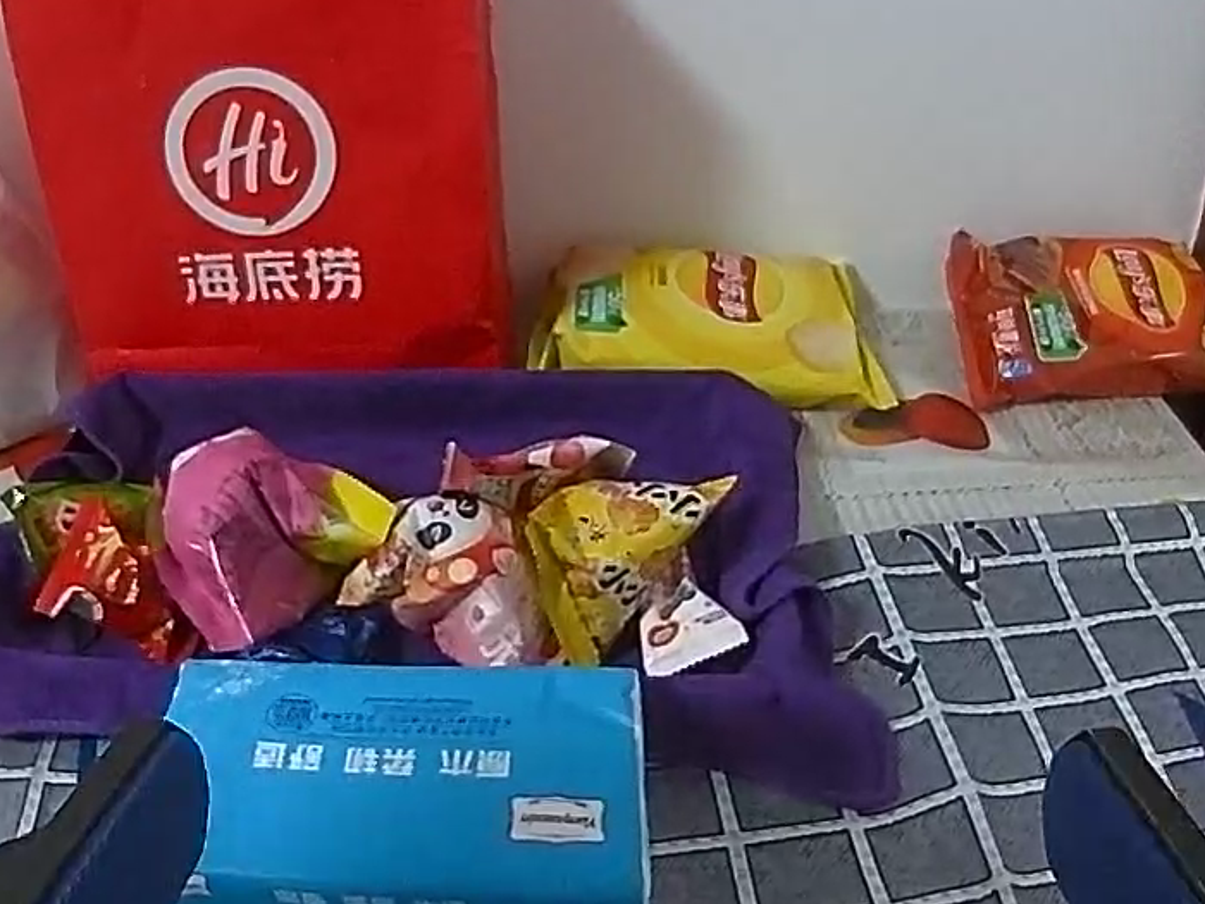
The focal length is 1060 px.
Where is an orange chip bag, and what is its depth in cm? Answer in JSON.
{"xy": [1059, 317], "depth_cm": 56.7}
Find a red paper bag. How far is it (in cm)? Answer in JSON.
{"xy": [257, 69], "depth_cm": 42.9}
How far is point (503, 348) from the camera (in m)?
0.531
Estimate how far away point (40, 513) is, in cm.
38.2
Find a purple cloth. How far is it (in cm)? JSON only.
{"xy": [773, 713], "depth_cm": 35.2}
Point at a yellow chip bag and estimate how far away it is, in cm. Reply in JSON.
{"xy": [773, 326], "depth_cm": 55.5}
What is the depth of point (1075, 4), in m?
0.542
